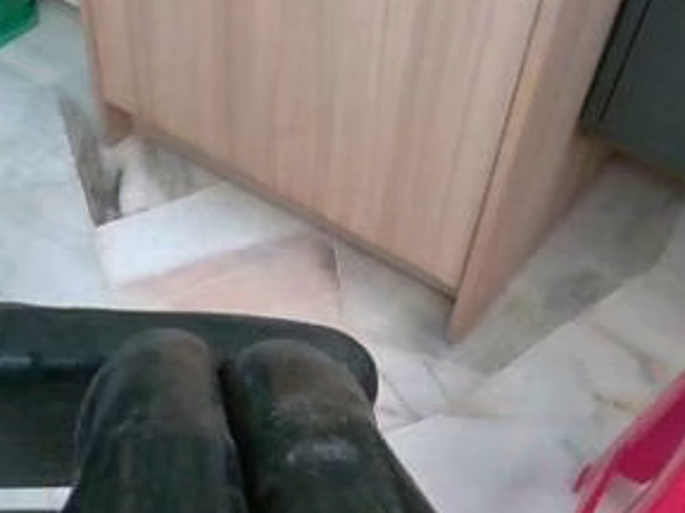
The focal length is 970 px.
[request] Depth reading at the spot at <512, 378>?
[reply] 1.148 m
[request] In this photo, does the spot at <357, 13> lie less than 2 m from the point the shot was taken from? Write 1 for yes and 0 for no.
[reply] 1
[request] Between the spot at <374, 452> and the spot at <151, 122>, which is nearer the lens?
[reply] the spot at <374, 452>
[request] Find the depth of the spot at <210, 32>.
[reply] 1.082 m
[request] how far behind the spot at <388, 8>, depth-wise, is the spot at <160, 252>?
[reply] 0.309 m
